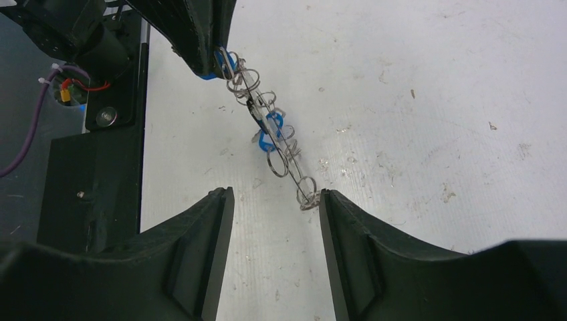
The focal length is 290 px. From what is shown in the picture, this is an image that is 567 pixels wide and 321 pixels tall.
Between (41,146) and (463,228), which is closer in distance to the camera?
(463,228)

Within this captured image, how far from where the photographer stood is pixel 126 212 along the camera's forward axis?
0.35m

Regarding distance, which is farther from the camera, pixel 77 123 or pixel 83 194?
pixel 77 123

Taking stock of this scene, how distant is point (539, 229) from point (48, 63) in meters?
0.68

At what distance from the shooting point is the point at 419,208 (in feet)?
1.00

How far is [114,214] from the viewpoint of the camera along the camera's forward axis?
35.2 centimetres

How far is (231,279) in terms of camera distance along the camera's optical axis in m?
0.31

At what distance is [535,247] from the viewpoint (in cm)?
3.3

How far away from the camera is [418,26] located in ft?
1.24

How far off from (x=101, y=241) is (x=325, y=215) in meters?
0.32

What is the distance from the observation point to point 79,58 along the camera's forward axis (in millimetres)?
356

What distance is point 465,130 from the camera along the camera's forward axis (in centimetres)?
32.5

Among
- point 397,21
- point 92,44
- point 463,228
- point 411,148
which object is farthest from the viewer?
point 397,21

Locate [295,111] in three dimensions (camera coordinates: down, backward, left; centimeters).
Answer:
(-6.1, -36.3, -1.8)

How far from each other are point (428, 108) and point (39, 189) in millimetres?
503

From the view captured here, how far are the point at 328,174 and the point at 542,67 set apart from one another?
0.921 ft

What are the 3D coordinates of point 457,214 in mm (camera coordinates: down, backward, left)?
(56, -299, -182)

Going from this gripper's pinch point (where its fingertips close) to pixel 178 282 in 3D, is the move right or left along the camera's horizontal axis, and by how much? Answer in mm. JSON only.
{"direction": "left", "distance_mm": 23}

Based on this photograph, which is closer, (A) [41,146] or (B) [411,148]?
(B) [411,148]

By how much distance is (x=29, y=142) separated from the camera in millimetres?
404

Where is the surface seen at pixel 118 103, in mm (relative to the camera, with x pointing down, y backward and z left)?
(-77, -395, 223)

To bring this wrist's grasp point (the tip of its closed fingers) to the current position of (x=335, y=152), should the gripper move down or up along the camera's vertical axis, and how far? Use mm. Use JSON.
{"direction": "up", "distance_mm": 27}

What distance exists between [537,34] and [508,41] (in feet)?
0.11

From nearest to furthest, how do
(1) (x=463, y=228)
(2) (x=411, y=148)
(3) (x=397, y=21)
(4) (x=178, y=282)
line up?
(4) (x=178, y=282), (1) (x=463, y=228), (2) (x=411, y=148), (3) (x=397, y=21)

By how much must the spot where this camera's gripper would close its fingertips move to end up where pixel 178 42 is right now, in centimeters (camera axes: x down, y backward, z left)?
(-8.5, -1.4, 5.6)

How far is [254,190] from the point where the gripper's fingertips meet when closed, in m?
0.19

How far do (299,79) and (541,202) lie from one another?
11.65 inches
